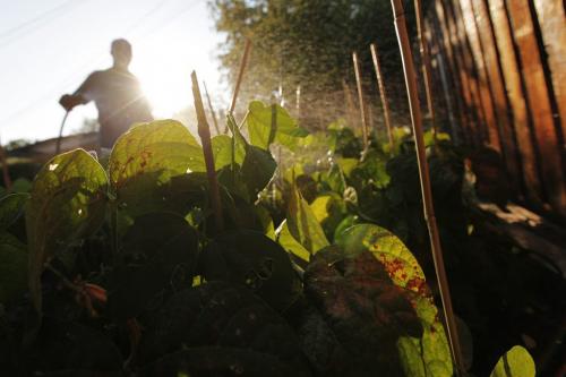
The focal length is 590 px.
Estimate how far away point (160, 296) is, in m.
0.604
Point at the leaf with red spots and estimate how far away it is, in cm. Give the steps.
Pixel: (62, 210)
Endpoints: (29, 293), (86, 152)
Span in the image = sqrt((86 - 29)**2 + (293 - 152)**2) = 152 px
Real span ~ 14.9 cm
Distance from the camera = focal length * real span / span in the image = 590 * 14.9 / 152 = 57.8 cm
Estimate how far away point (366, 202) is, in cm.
156.3
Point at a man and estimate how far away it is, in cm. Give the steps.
Pixel: (113, 96)
Endpoints: (110, 147), (117, 40)
Span in the image = sqrt((117 - 110)**2 + (147 - 40)**2) = 107 px
Real span ~ 83.4 cm
Distance from the camera = focal length * real span / span in the image = 590 * 83.4 / 107 = 459.9 cm
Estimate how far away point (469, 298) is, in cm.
160.5
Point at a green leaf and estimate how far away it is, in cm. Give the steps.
Pixel: (221, 336)
Endpoints: (148, 334), (298, 343)
Span in the image = sqrt((298 - 148)**2 + (343 - 334)**2) = 150 px
Real span ~ 13.8 cm
Distance from the camera = focal length * real span / span in the image = 590 * 13.8 / 150 = 54.3 cm
